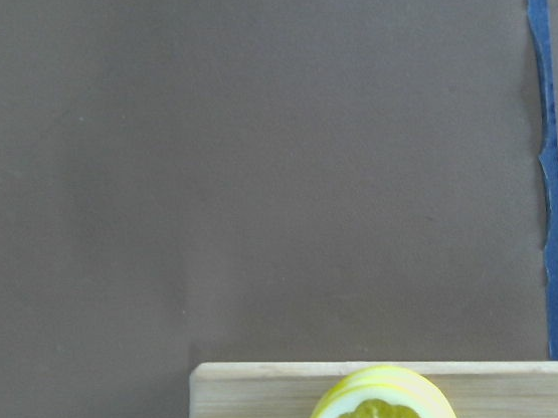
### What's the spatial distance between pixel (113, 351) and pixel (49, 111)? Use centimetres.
They're about 12.1 cm apart.

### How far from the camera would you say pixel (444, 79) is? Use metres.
Close to 0.219 m.

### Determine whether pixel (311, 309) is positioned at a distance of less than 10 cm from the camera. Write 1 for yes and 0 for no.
0

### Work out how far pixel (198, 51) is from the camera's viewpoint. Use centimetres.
Maybe 23.0 cm.

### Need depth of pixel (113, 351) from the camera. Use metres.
Approximately 0.220 m.

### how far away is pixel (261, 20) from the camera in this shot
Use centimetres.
About 22.9 cm.

